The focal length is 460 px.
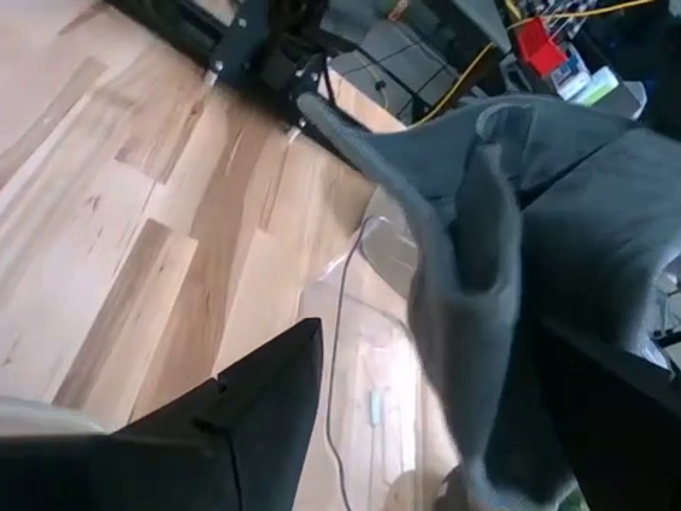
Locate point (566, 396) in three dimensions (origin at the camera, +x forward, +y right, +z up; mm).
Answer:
(86, 45, -28)

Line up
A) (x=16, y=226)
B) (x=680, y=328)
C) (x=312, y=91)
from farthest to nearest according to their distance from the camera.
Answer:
(x=680, y=328) > (x=312, y=91) > (x=16, y=226)

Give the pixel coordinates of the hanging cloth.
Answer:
[491, 270]

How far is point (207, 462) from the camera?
0.174 feet

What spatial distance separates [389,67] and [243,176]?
2842mm

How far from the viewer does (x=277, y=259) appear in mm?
461

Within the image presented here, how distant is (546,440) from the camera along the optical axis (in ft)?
0.34

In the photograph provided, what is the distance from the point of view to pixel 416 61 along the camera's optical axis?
134.52 inches

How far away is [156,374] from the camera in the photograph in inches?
13.32

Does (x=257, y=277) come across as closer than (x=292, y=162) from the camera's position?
Yes

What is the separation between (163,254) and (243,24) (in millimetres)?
310

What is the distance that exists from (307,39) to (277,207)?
18.4 centimetres

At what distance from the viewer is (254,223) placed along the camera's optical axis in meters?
0.47

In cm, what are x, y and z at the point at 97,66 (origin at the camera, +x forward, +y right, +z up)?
(44.5, -22.1, 17.4)

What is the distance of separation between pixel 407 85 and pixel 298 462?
3270 mm

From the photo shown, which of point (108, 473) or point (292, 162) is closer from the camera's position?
point (108, 473)

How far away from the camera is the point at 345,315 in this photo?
1.567ft

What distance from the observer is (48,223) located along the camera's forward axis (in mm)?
349
